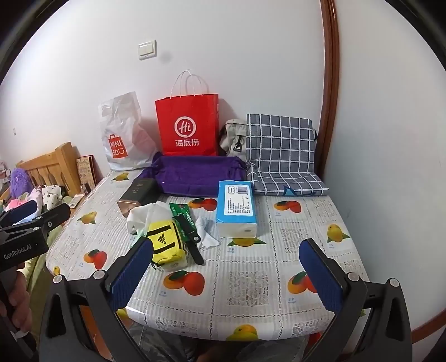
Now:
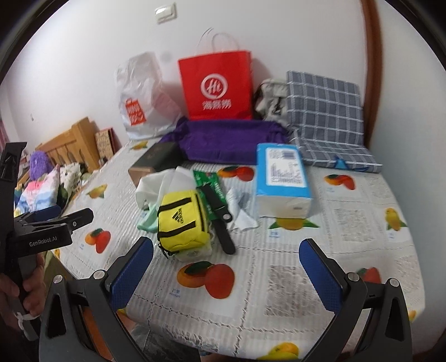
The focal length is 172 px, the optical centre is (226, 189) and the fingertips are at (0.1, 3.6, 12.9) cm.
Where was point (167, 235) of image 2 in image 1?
[154, 252]
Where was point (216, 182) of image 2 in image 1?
[187, 212]
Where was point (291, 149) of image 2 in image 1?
[245, 185]
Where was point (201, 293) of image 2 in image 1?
[182, 292]
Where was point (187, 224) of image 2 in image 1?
[169, 244]
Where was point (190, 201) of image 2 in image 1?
[169, 228]
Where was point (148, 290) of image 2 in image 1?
[143, 294]
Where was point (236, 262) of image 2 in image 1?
[205, 270]
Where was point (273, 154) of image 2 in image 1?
[230, 190]
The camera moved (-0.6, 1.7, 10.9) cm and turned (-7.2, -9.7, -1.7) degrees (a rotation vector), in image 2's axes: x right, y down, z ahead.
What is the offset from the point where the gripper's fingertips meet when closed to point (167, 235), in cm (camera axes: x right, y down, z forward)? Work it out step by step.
Same point in image 1: (154, 252)
Lens distortion: too large to triangulate
Depth ~ 23.0 cm
Right of the camera ~ -8.5 cm
Down from the camera ~ 6.6 cm
Offset = (right, down, depth) - fingertips = (-8.5, 6.6, 23.0) - (0.1, 3.6, 12.9) = (-8.6, 3.0, 10.1) cm
Between the fingers? no
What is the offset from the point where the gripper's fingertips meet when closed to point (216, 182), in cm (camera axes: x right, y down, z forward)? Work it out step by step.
Same point in image 1: (187, 212)
Lens distortion: small
Without the rotation = (187, 212) rotated by (7.2, 9.7, 1.7) degrees = (217, 189)
Shift in y = 189 - 182 = 7 px, too small to triangulate
Depth ~ 34.6 cm
Right of the camera = (x - centre x) * depth / focal length = (216 - 226) * 34.6 / 172 = -2.0 cm
Down from the camera = (y - centre y) * depth / focal length = (182 - 189) * 34.6 / 172 = -1.4 cm
Offset = (right, down, depth) - fingertips = (-2.0, -1.4, 34.6) - (0.1, 3.6, 12.9) = (-2.1, -5.0, 21.7) cm
Between the fingers? no
